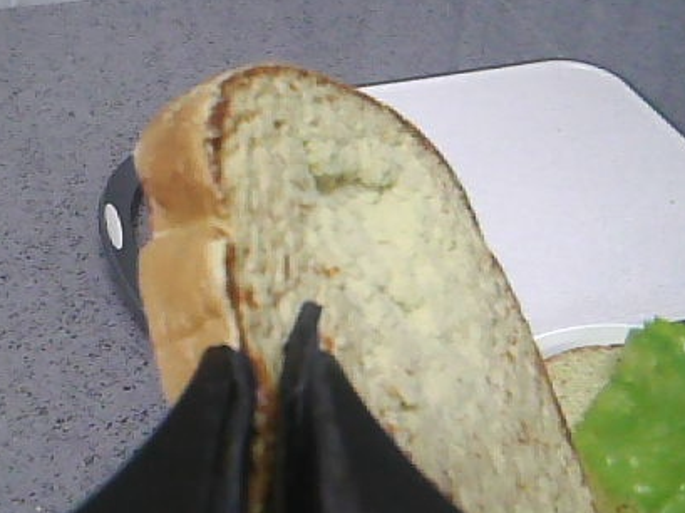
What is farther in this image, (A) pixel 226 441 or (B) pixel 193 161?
(B) pixel 193 161

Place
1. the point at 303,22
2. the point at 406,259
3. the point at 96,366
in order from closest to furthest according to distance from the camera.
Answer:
the point at 406,259 → the point at 96,366 → the point at 303,22

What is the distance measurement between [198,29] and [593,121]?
0.293m

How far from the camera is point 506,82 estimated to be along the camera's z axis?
0.571 meters

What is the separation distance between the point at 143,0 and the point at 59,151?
20.6 cm

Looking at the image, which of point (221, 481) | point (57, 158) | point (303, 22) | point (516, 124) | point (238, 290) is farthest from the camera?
point (303, 22)

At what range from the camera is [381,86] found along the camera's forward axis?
1.830ft

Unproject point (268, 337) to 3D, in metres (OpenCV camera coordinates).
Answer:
(-0.011, 0.013, 0.128)

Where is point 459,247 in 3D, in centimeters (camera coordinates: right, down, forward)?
(2.6, -0.2, 18.4)

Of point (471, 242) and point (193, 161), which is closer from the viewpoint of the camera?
point (193, 161)

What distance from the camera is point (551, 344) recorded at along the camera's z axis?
38.3cm

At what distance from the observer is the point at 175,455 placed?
88mm

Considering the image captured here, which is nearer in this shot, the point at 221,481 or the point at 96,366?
the point at 221,481

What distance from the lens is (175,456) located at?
0.088m

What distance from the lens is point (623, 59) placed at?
61.8cm

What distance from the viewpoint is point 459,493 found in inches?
6.04

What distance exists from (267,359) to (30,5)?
59.1cm

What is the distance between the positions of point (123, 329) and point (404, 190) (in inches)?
9.96

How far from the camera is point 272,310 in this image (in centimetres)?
13.2

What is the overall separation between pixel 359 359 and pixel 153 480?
0.222ft

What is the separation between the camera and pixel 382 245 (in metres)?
0.165

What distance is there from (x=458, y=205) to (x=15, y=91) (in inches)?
17.22

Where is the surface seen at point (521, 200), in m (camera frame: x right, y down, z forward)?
(0.102, -0.032, 0.479)
